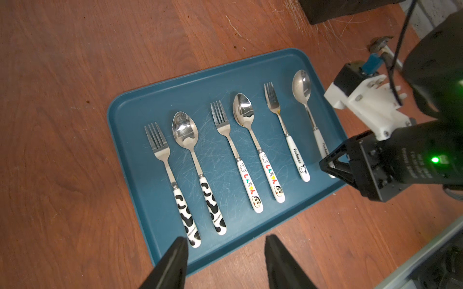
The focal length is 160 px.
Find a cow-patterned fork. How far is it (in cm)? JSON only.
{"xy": [156, 139], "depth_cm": 25.0}
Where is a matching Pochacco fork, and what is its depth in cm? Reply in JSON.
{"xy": [270, 94], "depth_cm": 29.8}
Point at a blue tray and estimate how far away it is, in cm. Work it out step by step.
Position in the image: (152, 103)
Endpoints: (129, 192), (341, 125)
Apparent span = sqrt((341 - 129)^2 + (192 - 125)^2) = 222 px
Real span ≈ 37.7 cm
Depth = focal length * real span / apparent span = 160 * 37.7 / 222 = 27.2 cm
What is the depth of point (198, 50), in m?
0.298
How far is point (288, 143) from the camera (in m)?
0.285
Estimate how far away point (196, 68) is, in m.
0.290
